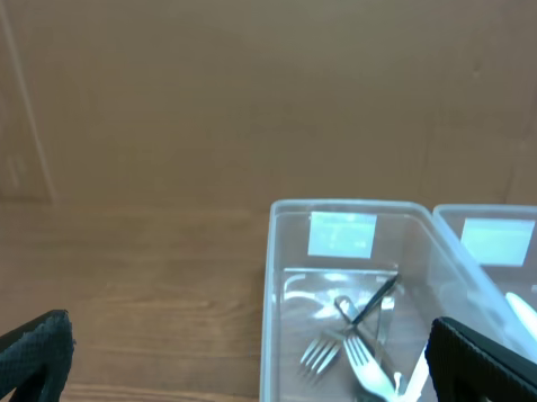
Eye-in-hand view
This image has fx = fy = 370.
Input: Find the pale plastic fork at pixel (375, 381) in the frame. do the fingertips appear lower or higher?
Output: The fingertips are higher in the frame.
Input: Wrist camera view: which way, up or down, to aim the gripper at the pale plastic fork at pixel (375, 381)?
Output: Camera frame says down.
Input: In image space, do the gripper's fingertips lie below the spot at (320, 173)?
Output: Yes.
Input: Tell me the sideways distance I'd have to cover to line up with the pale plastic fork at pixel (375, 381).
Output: Probably 0.107 meters right.
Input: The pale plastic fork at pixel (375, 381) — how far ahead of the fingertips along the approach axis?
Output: Around 0.143 meters forward.
